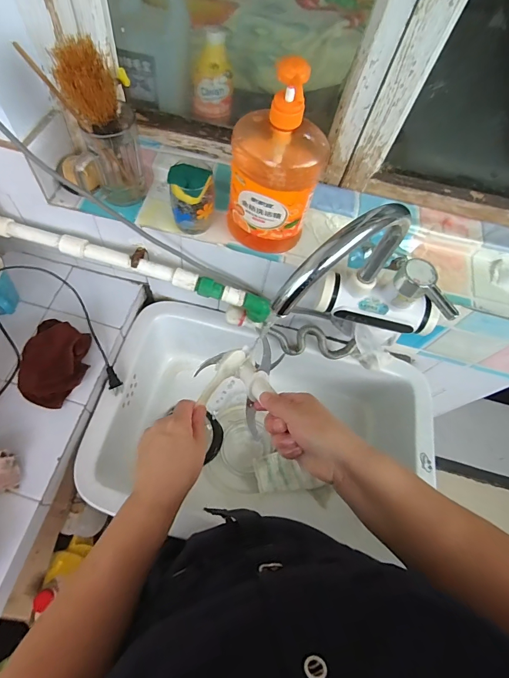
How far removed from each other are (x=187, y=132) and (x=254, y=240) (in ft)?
0.70

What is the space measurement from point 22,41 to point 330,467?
25.02 inches

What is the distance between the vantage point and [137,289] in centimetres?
72.4

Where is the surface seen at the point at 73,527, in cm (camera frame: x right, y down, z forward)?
(-43.0, 43.9, 88.7)

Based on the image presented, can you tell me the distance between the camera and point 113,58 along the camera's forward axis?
0.49m

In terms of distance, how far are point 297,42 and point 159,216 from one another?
0.48 m

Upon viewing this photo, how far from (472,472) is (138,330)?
130.0 cm

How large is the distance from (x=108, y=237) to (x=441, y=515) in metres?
0.60

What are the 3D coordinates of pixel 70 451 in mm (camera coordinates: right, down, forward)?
(-310, 187, 620)

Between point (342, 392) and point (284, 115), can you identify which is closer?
point (284, 115)

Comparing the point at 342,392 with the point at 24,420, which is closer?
the point at 24,420

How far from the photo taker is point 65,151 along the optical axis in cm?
56.0

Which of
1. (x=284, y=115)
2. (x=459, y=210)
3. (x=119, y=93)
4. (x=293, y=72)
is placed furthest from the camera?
(x=459, y=210)

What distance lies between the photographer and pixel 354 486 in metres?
0.37

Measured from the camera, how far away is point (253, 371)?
0.47 metres

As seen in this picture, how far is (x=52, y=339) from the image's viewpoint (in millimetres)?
597

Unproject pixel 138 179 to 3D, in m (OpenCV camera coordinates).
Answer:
(-0.184, -0.253, 0.551)

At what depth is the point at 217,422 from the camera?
2.669 ft

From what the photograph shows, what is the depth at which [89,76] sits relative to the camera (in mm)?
358

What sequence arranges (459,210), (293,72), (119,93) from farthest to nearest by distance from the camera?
1. (459,210)
2. (119,93)
3. (293,72)

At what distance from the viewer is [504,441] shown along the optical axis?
1.46 meters

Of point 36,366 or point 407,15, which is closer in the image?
point 407,15

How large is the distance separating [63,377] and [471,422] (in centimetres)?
141.6
